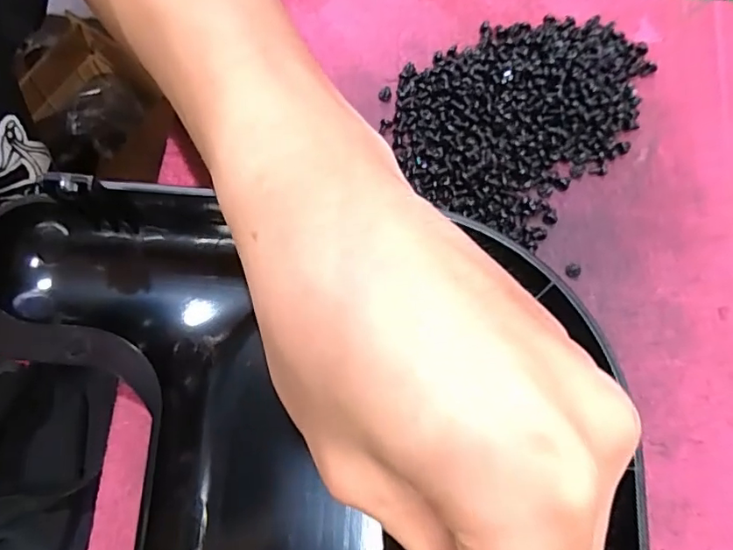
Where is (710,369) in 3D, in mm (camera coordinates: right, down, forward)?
(126, 34, 211)

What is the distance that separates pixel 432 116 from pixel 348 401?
0.463 ft

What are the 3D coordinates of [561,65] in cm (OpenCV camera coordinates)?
(7.7, -8.5, 21.9)

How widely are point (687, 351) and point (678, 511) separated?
2.20 inches

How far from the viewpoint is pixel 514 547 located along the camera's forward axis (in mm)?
95

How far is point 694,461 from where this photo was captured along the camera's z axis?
0.203 metres

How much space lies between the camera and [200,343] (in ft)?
0.620

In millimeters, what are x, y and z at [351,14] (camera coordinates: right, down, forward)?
(-7, -114, 230)

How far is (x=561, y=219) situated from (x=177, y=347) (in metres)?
0.156

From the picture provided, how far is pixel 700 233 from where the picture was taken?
22.3cm

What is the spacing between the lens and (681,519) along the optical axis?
19.9 centimetres

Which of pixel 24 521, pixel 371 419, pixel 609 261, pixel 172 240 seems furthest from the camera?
pixel 24 521

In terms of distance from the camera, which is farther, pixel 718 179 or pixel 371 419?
pixel 718 179

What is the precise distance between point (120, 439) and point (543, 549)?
0.148 metres

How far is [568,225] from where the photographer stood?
0.220 m

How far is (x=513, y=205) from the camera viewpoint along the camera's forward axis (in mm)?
214

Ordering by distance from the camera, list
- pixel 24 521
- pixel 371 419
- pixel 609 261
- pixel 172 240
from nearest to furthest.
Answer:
pixel 371 419 → pixel 172 240 → pixel 609 261 → pixel 24 521

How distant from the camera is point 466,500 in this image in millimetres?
97

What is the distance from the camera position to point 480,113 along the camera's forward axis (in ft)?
0.690

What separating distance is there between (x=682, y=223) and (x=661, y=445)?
0.282ft

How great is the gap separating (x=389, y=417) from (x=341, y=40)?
0.176 metres

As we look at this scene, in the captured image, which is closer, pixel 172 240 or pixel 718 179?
pixel 172 240

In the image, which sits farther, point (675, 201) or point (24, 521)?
point (24, 521)
